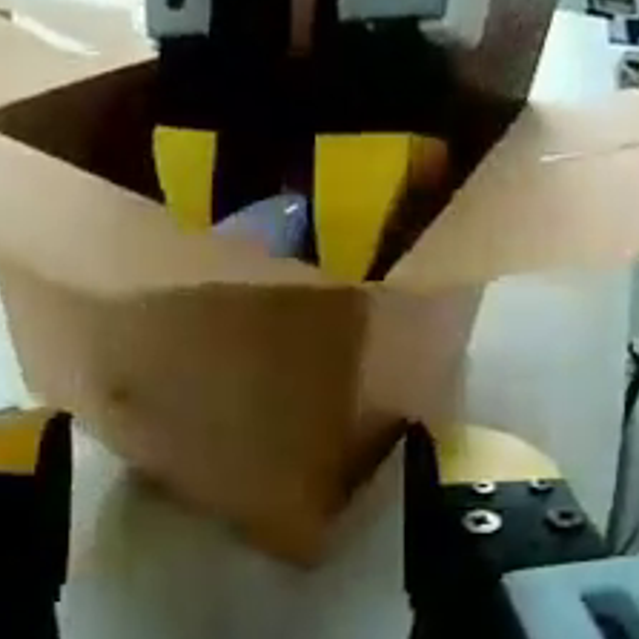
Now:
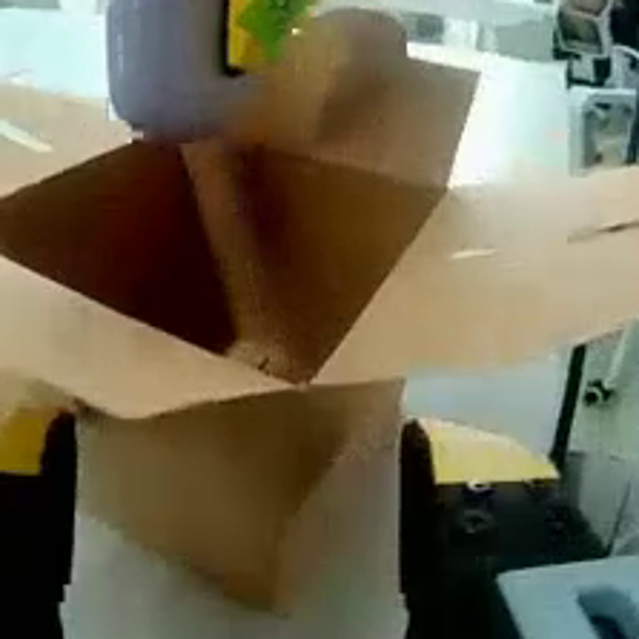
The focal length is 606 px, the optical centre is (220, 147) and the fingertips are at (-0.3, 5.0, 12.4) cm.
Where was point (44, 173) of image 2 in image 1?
[83, 74]
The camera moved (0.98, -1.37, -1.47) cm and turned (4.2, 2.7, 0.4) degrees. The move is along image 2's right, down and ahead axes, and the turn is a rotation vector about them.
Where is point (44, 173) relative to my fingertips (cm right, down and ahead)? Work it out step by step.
In image 1: (83, 74)
Lens distortion: small
Without the rotation = (83, 74) rotated by (-4.2, -2.7, -0.4) degrees = (53, 119)
Disparity in y = 119 − 173 = -54 px
Pixels from centre = 119 − 147 = -28 px
Depth = (focal length × move down − pixels from centre × move ahead) ÷ disparity = (606 × (-1.37) − (-28) × (-1.47)) ÷ (-54) = (-830.22 − 41.16) ÷ (-54) = -871.38 ÷ (-54) = 16.1 cm
Right of the camera = (x − centre x) × depth ÷ focal length = (44 − 220) × 16.1 ÷ 606 = -4.7 cm
Down from the camera = (y − centre y) × depth ÷ focal length = (173 − 147) × 16.1 ÷ 606 = 0.7 cm
From the fingertips = (right, down, depth) − fingertips = (-4.7, 0.7, 16.1) − (-0.3, 5.0, 12.4) = (-4.4, -4.3, 3.7) cm
Would closing now pinch that exact spot? no
